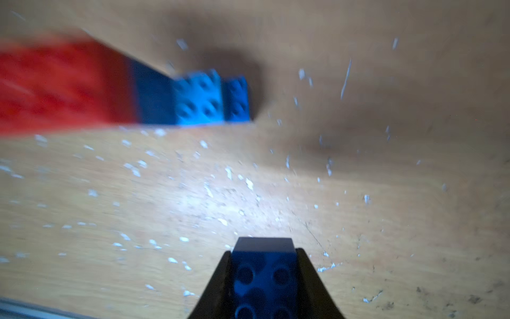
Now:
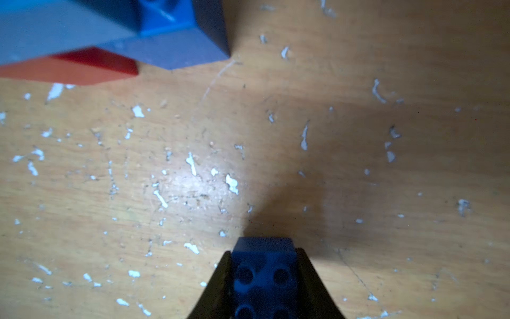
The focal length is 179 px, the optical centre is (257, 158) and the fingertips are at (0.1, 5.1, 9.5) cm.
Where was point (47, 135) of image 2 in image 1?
[149, 153]
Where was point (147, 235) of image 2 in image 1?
[197, 213]
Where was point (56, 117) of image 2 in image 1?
[157, 144]
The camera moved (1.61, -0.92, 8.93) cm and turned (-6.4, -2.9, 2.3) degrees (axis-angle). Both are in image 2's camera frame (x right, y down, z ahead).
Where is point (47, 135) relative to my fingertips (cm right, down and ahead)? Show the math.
In image 1: (149, 153)
Lens distortion: small
Without the rotation = (149, 153) rotated by (6.4, 2.9, -2.3) degrees = (160, 137)
Parallax in x = 160 - 47 = 113 px
Pixels from centre = 160 - 257 = -97 px
Depth = (focal length * move right - pixels from centre * move ahead) / parallax = (179 * 1.61 - (-97) * 8.93) / 113 = (288.19 - (-866.21)) / 113 = 1154.4 / 113 = 10.2 cm
Right of the camera = (x - centre x) * depth / focal length = (47 - 257) * 10.2 / 179 = -12.0 cm
Down from the camera = (y - centre y) * depth / focal length = (135 - 158) * 10.2 / 179 = -1.3 cm
Offset = (right, down, depth) - fingertips = (-12.0, -1.3, 10.2) - (0.1, 5.1, 9.5) = (-12.1, -6.4, 0.7) cm
Between the fingers? no
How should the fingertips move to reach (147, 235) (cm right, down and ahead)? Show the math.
In image 1: (197, 213)
Lens distortion: small
Without the rotation = (197, 213) rotated by (6.4, 2.9, -2.3) degrees = (210, 193)
Parallax in x = 210 - 147 = 63 px
Pixels from centre = 210 - 257 = -47 px
Depth = (focal length * move right - pixels from centre * move ahead) / parallax = (179 * 1.61 - (-47) * 8.93) / 63 = (288.19 - (-419.71)) / 63 = 707.9 / 63 = 11.2 cm
Right of the camera: about -6.9 cm
Down from the camera: about 4.5 cm
Offset = (right, down, depth) - fingertips = (-6.9, 4.5, 11.2) - (0.1, 5.1, 9.5) = (-7.0, -0.6, 1.7) cm
Between the fingers? no
